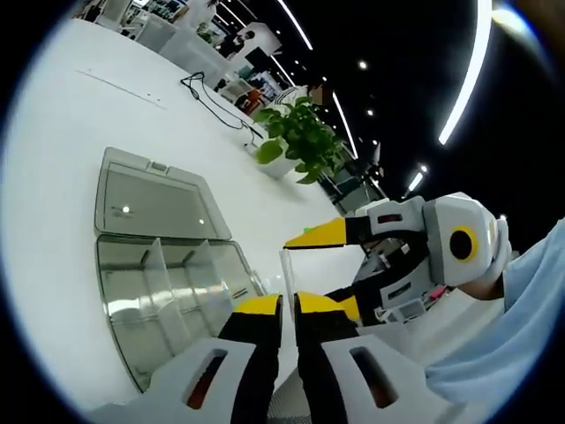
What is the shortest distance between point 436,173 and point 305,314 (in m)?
4.531

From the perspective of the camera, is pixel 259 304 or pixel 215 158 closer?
pixel 259 304

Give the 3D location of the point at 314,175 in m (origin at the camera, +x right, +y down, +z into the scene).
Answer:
(0.095, -0.125, 0.635)

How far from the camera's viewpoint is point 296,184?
97.0 cm

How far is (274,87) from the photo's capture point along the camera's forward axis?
423.9 cm

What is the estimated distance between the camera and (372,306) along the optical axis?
125 mm

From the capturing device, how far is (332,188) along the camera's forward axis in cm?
215.5

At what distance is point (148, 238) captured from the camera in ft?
0.405

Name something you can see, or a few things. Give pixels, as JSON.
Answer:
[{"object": "clear divider", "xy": [289, 269]}]

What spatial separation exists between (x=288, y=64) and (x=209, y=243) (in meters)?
5.564

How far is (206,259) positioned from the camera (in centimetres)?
19.6

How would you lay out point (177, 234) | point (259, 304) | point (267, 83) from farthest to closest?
point (267, 83), point (177, 234), point (259, 304)

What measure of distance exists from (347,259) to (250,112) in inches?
142.65

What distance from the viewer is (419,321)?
66.91 inches

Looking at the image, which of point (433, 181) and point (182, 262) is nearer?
point (182, 262)

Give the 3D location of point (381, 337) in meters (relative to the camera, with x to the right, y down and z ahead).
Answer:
(0.164, 0.220, 0.237)

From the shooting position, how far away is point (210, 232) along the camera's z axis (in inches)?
8.39

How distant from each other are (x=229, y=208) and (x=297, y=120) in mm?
413
